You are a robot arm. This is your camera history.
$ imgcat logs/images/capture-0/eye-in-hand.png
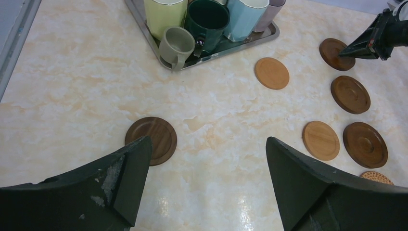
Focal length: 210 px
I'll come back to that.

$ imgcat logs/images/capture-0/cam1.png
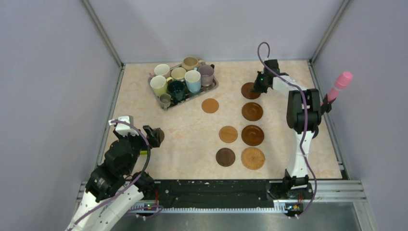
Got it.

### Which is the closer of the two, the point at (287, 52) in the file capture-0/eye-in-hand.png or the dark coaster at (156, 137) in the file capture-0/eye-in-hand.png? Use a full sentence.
Comparing the point at (287, 52) in the file capture-0/eye-in-hand.png and the dark coaster at (156, 137) in the file capture-0/eye-in-hand.png, the smaller distance from the camera belongs to the dark coaster at (156, 137) in the file capture-0/eye-in-hand.png.

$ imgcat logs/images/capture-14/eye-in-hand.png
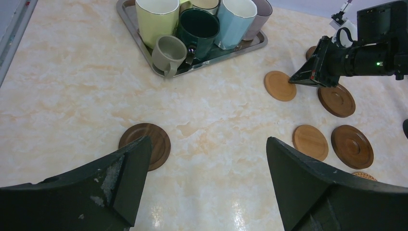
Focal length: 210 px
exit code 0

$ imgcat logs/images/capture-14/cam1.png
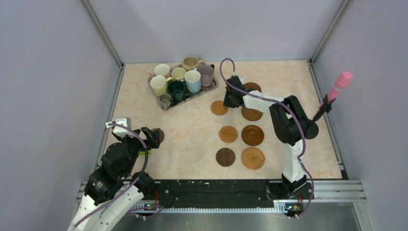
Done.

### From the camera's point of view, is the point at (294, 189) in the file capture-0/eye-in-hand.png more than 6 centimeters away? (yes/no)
Yes.

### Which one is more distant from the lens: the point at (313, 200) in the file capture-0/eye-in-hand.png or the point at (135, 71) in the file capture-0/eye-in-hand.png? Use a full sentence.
Comparing the point at (313, 200) in the file capture-0/eye-in-hand.png with the point at (135, 71) in the file capture-0/eye-in-hand.png, the object at greater depth is the point at (135, 71) in the file capture-0/eye-in-hand.png.

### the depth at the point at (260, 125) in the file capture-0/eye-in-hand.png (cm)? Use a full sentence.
The range from the camera to the point at (260, 125) in the file capture-0/eye-in-hand.png is 43.9 centimeters.

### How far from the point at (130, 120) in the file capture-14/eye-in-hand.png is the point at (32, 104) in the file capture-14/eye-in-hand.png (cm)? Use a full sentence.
The distance separating the point at (32, 104) in the file capture-14/eye-in-hand.png and the point at (130, 120) in the file capture-14/eye-in-hand.png is roughly 16.5 centimeters.

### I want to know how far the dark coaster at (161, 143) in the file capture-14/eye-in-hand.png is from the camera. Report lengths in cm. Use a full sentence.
Looking through the camera, the dark coaster at (161, 143) in the file capture-14/eye-in-hand.png is about 38.0 centimeters away.

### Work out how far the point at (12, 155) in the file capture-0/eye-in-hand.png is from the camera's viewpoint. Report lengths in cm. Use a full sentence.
The distance from the camera to the point at (12, 155) in the file capture-0/eye-in-hand.png comes out to 31.4 centimeters.

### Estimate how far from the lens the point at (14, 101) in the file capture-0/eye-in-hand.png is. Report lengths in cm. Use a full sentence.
The point at (14, 101) in the file capture-0/eye-in-hand.png sits 34.5 centimeters from the camera.

